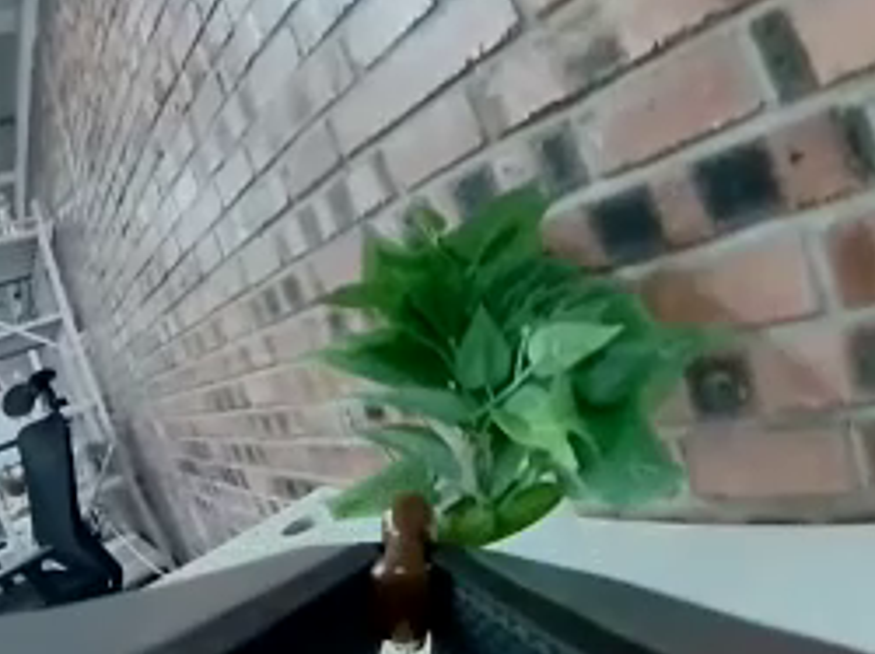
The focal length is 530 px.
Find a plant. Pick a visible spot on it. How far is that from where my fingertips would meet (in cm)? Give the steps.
Where the fingertips would meet: pixel (379, 540), depth ≈ 10.7 cm
Plant: pixel (523, 372), depth ≈ 26.5 cm
Ahead = object depth − fingertip depth = 26.5 − 10.7 = 15.8 cm
Right of the fingertips ≈ 6.4 cm
Down from the fingertips ≈ -1.2 cm
Total distance = √(ahead² + right² + down²) = √(15.8² + 6.4² + (-1.2)²) = 17.1 cm
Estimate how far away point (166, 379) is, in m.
1.286
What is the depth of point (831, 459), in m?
0.270
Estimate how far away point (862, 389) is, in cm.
24.9
